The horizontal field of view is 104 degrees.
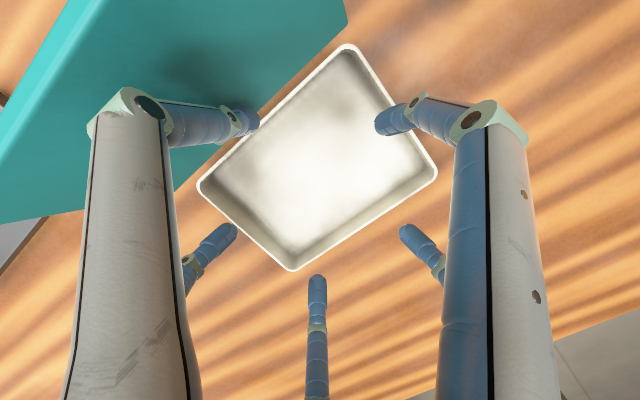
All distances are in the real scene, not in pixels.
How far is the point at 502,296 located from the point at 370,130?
0.181 metres

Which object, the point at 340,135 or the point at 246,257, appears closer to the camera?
the point at 340,135

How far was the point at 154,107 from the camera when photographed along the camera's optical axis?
0.215 ft

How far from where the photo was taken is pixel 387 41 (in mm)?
180

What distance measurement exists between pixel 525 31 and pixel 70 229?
1.419ft

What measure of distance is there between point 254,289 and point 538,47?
1.092 ft

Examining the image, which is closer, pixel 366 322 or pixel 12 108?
pixel 12 108

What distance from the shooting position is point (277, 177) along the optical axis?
22.4cm

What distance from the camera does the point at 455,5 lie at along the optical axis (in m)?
0.170

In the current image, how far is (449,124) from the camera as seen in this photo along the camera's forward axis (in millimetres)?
77

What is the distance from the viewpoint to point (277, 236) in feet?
0.822

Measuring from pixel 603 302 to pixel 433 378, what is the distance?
225 millimetres

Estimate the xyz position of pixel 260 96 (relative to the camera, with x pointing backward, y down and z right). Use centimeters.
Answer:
(-14.2, -5.9, -3.4)

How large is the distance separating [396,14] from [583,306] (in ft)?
1.238

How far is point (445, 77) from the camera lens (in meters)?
0.190

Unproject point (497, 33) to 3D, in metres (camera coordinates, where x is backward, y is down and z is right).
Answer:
(-0.177, -0.118, 0.125)

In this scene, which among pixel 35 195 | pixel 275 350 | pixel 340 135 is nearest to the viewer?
pixel 35 195

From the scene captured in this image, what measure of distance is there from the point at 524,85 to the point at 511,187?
20.2cm

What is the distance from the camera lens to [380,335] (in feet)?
1.047

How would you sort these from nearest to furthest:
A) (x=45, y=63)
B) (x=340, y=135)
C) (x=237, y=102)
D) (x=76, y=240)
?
(x=45, y=63)
(x=237, y=102)
(x=340, y=135)
(x=76, y=240)

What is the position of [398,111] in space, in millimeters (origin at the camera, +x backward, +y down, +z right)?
(-123, -44, 39)

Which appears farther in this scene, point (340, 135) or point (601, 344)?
point (601, 344)

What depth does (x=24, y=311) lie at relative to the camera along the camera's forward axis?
0.309 metres
